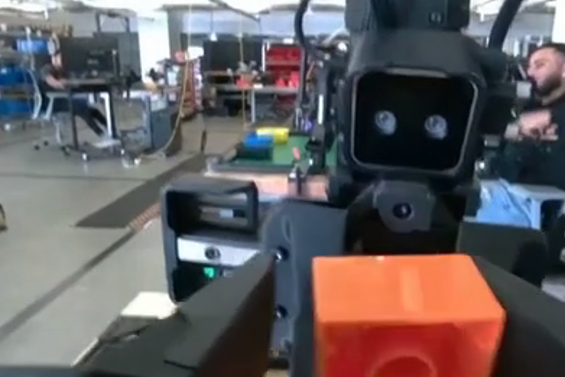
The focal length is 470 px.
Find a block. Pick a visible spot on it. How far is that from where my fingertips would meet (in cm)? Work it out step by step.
Where the fingertips would meet: at (371, 278), depth ≈ 11.0 cm
Block: at (405, 351), depth ≈ 7.8 cm
Forward = object depth - fingertip depth = 7.8 - 11.0 = -3.2 cm
Right of the fingertips ≈ 0.3 cm
Down from the fingertips ≈ 0.7 cm
Straight-line distance = √(forward² + right² + down²) = √((-3.2)² + 0.3² + 0.7²) = 3.3 cm
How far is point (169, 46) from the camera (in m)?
5.169
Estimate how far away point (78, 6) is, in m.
4.975
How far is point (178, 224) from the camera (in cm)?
19.9
